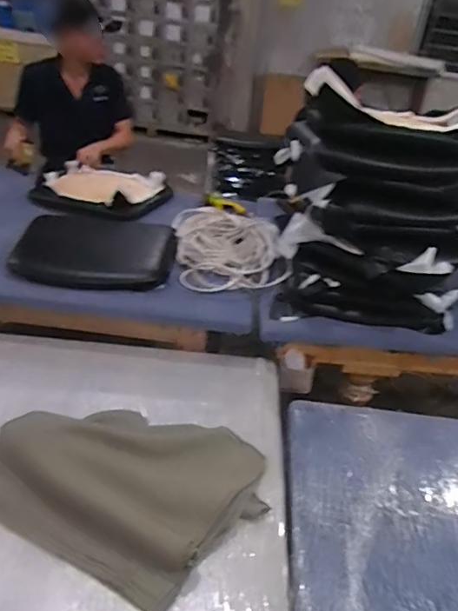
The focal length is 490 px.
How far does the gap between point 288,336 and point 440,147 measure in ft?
2.091

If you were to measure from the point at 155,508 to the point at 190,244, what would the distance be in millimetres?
904

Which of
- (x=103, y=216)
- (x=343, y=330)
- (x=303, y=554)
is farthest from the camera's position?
(x=103, y=216)

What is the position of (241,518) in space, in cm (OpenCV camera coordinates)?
(2.5, 42.4, 95.0)

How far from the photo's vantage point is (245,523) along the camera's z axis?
3.104 ft

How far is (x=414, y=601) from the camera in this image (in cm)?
82.5

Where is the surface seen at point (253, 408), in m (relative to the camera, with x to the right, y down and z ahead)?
(0.062, 0.261, 1.215)

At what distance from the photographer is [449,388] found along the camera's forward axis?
2.283m

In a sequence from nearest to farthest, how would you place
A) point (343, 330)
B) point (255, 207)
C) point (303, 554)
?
point (303, 554) → point (343, 330) → point (255, 207)

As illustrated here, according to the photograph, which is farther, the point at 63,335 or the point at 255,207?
the point at 255,207

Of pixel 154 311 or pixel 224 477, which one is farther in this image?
pixel 154 311

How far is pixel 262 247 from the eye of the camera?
5.310 ft

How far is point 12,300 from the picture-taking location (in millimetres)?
1431

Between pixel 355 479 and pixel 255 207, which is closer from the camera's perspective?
pixel 355 479

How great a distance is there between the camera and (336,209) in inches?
49.61

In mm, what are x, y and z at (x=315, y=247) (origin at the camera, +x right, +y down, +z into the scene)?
(232, -154, 1292)

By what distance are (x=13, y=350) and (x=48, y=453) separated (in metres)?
0.480

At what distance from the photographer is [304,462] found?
1.087m

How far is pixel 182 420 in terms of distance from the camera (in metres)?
1.171

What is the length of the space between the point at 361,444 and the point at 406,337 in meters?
0.375

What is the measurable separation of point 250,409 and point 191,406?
14.8 centimetres

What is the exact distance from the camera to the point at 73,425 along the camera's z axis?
1.040 meters

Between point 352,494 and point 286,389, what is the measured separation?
45.4 centimetres
